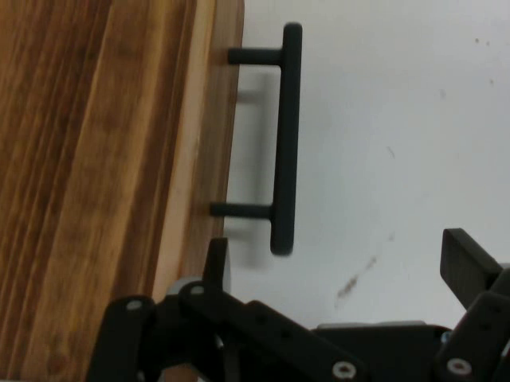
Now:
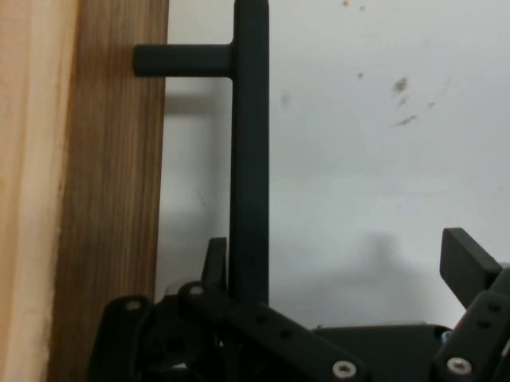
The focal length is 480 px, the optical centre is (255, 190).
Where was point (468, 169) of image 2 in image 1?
out of view
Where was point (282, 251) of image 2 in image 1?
[457, 187]
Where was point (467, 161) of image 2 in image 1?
out of view
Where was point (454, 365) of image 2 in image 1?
on the gripper
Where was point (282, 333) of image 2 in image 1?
on the gripper
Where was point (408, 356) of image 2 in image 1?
on the gripper
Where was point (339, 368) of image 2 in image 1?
on the gripper
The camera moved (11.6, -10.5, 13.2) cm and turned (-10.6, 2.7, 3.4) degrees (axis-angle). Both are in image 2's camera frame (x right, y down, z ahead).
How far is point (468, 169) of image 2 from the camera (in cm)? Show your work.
In image 1: out of view, so can't triangulate
Estimated depth ≈ 23.9 cm
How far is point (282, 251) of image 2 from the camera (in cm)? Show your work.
In image 1: (457, 187)
Lens distortion: small
Corrected for the turn = (457, 187) rotated by (10.6, -2.7, -3.4) degrees = (432, 87)
Shift in y = 87 - 251 = -164 px
Pixels from centre = 87 - 190 = -103 px
Depth = (focal length · move down - pixels from centre · move ahead) / shift = (480 · (-10.5) - (-103) · 13.2) / (-164) = (-5040 - (-1359.6)) / (-164) = -3680.4 / (-164) = 22.4 cm
